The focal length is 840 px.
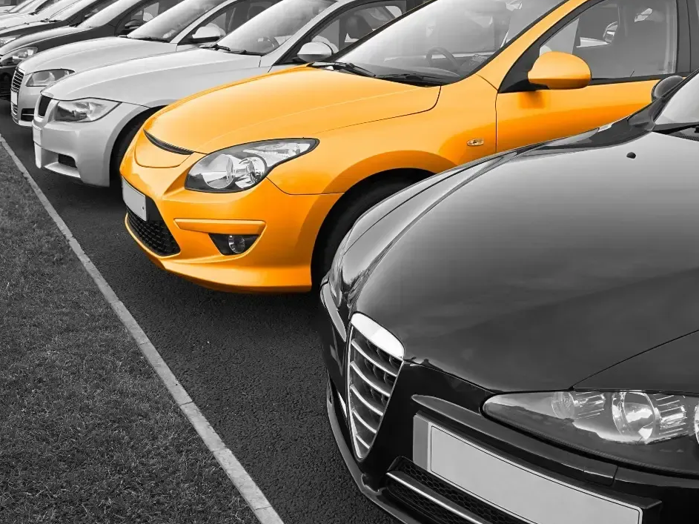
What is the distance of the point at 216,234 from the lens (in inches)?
149

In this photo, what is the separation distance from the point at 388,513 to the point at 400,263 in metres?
0.67

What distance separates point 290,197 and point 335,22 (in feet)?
9.97

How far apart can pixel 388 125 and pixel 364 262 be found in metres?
1.52

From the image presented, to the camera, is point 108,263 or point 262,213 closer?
point 262,213

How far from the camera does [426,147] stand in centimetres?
389

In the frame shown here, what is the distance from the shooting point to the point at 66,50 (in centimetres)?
831

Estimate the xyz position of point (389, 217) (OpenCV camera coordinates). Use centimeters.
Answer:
(13, -14, 274)

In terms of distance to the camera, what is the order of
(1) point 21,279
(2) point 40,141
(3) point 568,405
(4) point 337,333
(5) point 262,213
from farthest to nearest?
(2) point 40,141 > (1) point 21,279 > (5) point 262,213 > (4) point 337,333 > (3) point 568,405

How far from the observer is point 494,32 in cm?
441

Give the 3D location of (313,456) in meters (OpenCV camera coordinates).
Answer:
(-0.12, 0.68, 2.93)

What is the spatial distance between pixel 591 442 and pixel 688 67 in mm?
3368

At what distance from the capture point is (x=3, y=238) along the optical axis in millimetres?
5323

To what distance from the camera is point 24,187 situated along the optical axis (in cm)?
674

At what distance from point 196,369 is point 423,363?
1882 mm

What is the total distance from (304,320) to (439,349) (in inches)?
86.8

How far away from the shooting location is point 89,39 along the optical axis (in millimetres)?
9641

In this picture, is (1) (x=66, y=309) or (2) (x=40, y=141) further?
(2) (x=40, y=141)

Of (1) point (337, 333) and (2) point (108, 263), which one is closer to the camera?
(1) point (337, 333)

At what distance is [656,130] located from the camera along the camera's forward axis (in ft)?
9.68

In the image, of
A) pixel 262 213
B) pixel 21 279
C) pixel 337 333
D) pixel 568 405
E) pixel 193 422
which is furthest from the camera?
pixel 21 279

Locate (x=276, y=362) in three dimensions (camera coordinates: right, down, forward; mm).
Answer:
(-319, 435, 3650)

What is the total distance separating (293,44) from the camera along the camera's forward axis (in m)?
6.20
